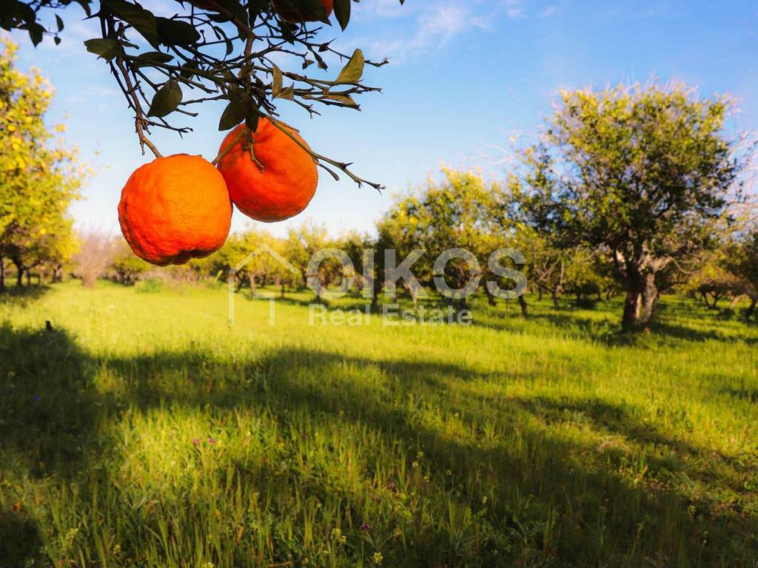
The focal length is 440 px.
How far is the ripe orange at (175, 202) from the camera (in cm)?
62.4
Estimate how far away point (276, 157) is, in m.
0.638
